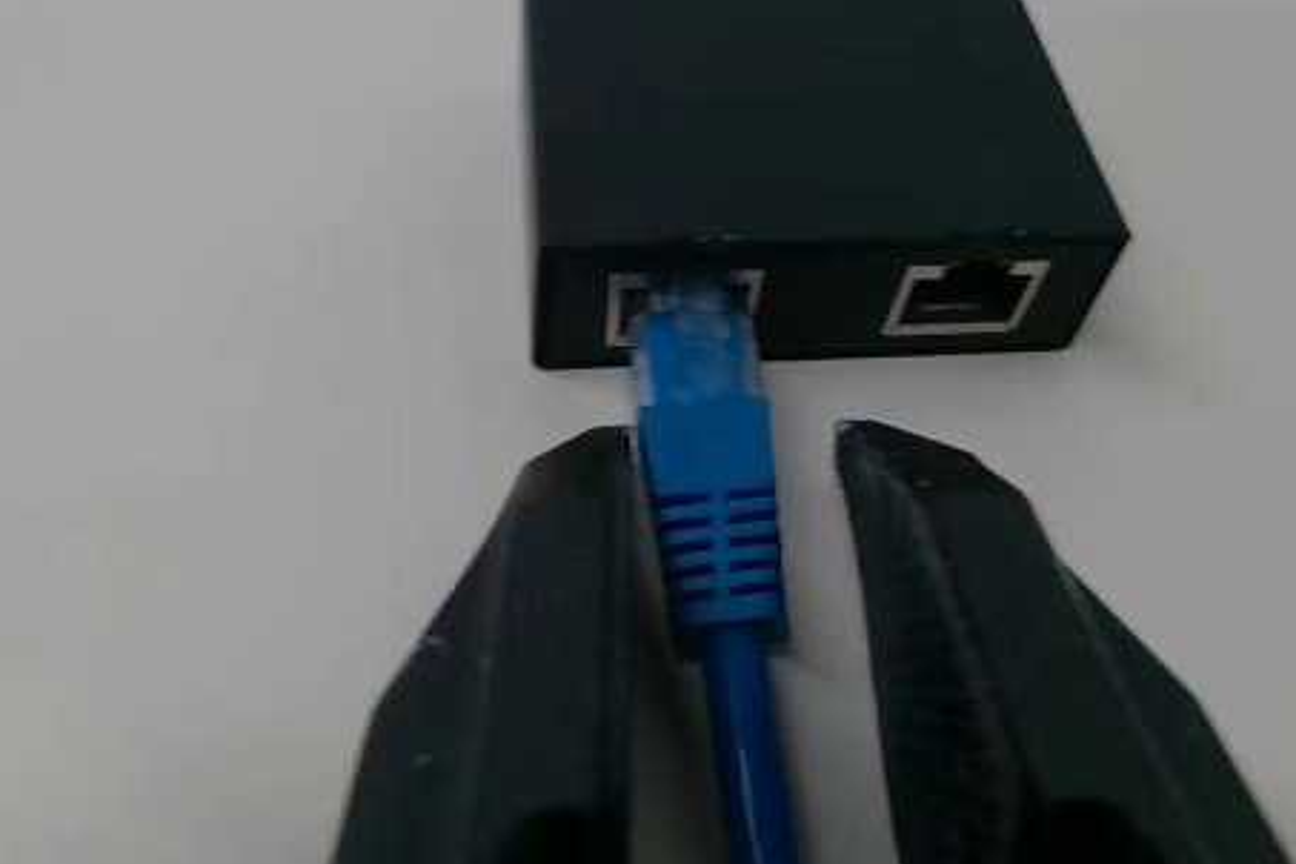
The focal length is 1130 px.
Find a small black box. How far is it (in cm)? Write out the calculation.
Position in the image: (839, 133)
Edge pixels: (529, 159), (1087, 147)
Apparent span = √((1087 − 529)² + (159 − 147)²) = 558 px
True span ≈ 5.8 cm
Depth = focal length × true span / apparent span = 1130 × 5.8 / 558 = 11.7 cm
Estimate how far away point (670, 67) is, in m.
0.12
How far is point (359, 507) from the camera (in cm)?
10.8
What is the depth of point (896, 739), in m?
0.08
